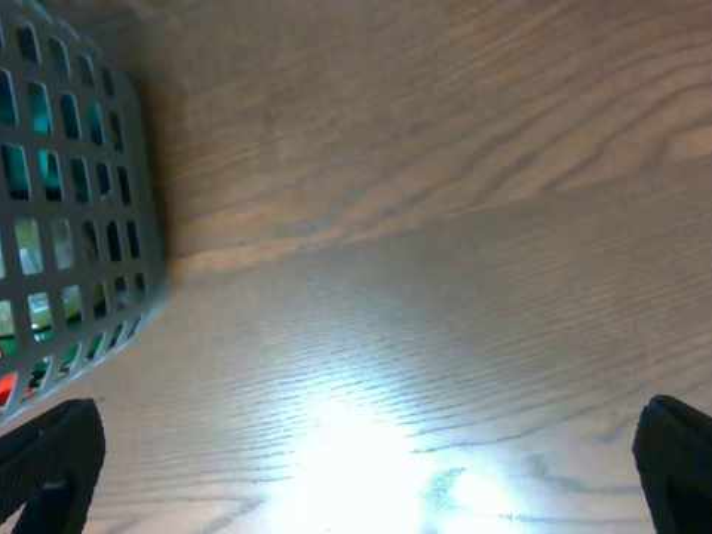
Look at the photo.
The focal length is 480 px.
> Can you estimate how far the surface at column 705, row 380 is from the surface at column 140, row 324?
0.389 meters.
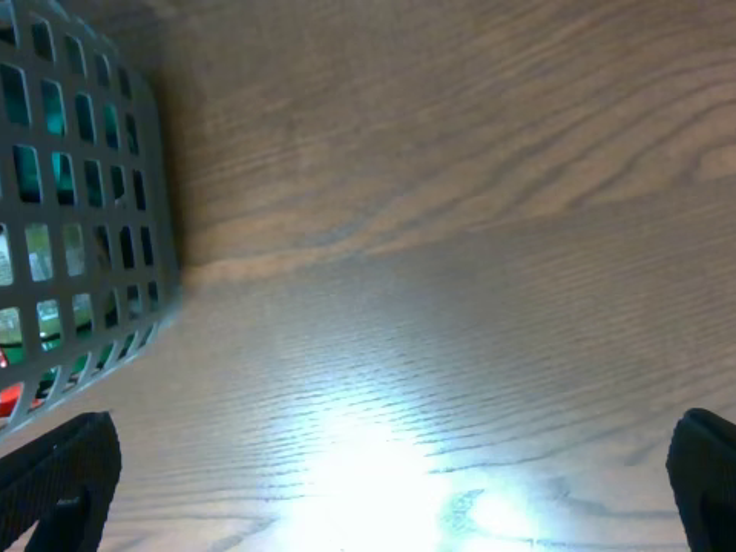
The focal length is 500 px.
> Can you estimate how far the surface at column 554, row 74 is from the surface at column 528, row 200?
0.082 meters.
